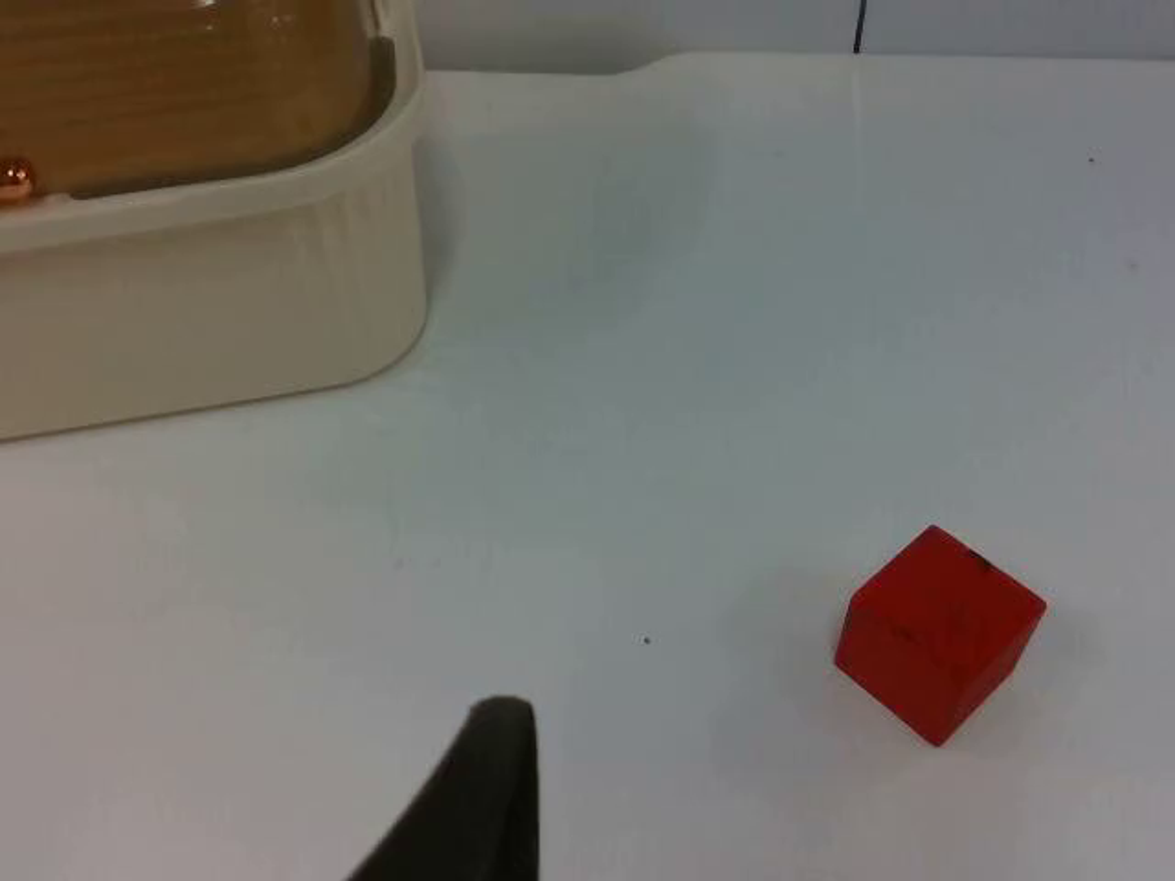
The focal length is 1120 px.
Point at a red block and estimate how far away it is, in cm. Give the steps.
Location: (937, 634)
Opposite edges: (876, 700), (991, 564)
Size in pixels = sqrt((991 - 876)^2 + (700 - 564)^2) = 178 px
Physical size ≈ 6.7 cm
Depth = focal length * physical size / size in pixels = 1120 * 6.7 / 178 = 42.2 cm
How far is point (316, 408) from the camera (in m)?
0.545
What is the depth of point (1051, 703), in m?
0.425
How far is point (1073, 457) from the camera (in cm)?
50.4
